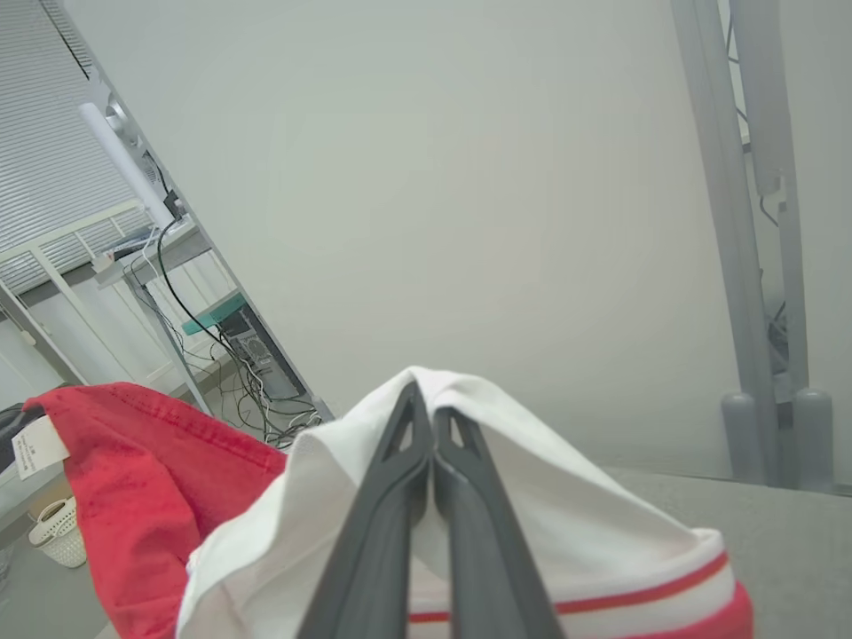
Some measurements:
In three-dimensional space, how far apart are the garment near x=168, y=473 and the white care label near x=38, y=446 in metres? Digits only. 0.067
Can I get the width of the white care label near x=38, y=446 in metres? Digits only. 0.026
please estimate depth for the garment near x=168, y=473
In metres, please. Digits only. 0.254
